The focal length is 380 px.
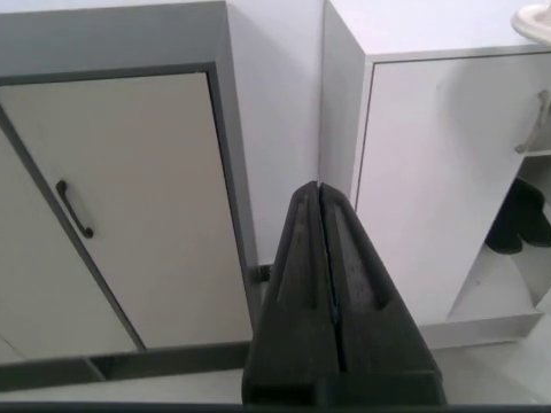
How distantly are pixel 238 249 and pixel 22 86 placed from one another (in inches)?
14.58

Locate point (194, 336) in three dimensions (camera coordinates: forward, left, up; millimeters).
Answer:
(853, 182, -292)

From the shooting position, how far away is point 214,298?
75.1cm

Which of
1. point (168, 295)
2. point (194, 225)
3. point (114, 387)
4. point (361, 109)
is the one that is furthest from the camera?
point (114, 387)

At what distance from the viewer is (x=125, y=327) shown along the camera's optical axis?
0.811 m

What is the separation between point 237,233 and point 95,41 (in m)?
0.332

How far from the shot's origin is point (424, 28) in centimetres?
48.6

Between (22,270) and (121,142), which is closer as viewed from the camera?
(121,142)

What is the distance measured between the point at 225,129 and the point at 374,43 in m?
0.210

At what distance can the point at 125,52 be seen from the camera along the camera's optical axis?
0.470 meters

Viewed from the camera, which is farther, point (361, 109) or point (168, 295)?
point (168, 295)

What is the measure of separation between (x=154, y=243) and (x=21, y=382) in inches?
27.68

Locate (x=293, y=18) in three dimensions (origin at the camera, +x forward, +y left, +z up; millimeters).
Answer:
(687, -32, 338)

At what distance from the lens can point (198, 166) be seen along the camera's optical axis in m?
0.525

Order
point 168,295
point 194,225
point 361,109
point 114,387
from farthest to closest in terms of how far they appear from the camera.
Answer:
1. point 114,387
2. point 168,295
3. point 194,225
4. point 361,109

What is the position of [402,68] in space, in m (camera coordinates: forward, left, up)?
(0.445, -0.149, 0.163)

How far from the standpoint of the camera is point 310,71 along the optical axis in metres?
0.754

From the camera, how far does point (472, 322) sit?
1.024 meters

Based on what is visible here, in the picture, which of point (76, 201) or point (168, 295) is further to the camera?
point (168, 295)

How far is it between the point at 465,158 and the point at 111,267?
1.989 ft

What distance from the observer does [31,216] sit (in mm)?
585

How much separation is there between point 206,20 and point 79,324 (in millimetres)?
646

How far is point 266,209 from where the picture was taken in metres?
1.005
